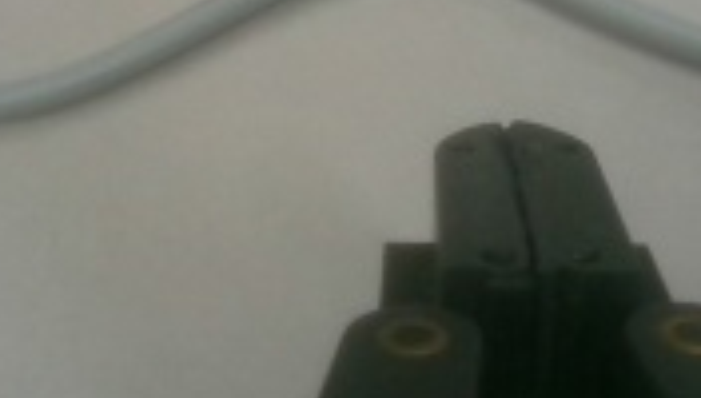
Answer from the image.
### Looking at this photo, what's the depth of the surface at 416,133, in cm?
About 17.4 centimetres.

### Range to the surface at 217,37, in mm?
About 185 millimetres.

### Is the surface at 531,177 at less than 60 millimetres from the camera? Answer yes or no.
No.

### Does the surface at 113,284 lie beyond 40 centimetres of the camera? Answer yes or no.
No.

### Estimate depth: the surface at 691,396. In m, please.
About 0.064 metres.

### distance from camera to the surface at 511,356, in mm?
About 82 millimetres.

